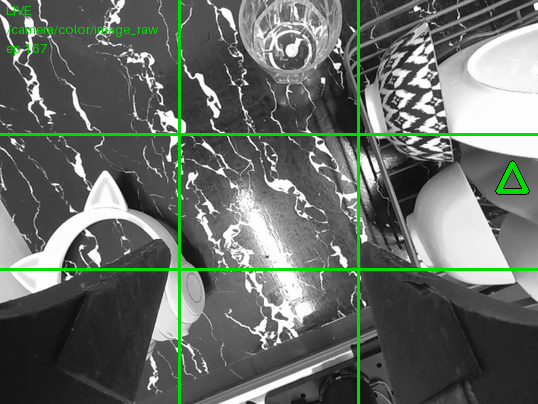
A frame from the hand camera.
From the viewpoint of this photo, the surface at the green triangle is 9 inches away.
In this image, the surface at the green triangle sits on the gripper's right.
